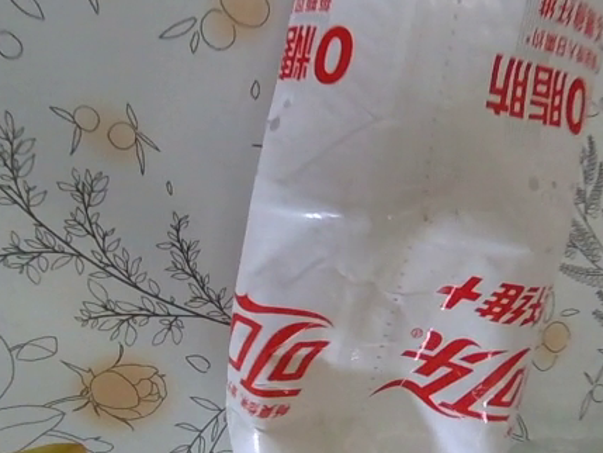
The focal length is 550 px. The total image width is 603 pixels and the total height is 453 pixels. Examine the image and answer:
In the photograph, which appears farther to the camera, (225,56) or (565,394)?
(565,394)

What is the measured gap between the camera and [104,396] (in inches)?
5.83

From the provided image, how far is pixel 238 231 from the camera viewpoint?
0.152m

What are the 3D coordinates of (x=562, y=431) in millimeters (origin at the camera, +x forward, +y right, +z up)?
(178, 90, -71)

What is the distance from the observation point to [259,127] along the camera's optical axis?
15.1 centimetres

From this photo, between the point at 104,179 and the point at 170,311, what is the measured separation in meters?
0.038

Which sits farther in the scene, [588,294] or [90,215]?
[588,294]

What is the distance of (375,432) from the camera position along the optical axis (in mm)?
128

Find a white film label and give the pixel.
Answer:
(316, 363)

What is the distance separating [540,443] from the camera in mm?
176

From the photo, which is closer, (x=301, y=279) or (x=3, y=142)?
(x=301, y=279)

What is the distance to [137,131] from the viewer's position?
145 mm

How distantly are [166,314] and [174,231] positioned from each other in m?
0.022

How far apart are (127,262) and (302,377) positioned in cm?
5.8

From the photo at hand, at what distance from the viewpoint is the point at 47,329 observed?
144 millimetres

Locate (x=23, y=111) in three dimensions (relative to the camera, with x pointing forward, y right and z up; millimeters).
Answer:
(140, -67, 27)

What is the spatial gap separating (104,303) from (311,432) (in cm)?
6.4

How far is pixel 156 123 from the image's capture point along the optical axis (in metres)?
0.146
